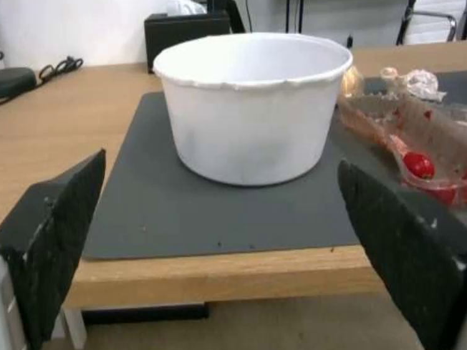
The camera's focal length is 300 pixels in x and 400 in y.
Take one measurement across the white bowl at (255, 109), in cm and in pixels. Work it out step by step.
Real size ≈ 18.1 cm
Edges: (168, 109), (333, 109)
Apparent size = 333 - 168 = 165 px
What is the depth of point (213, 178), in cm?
33.8
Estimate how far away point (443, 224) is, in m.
0.082
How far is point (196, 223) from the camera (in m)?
0.290
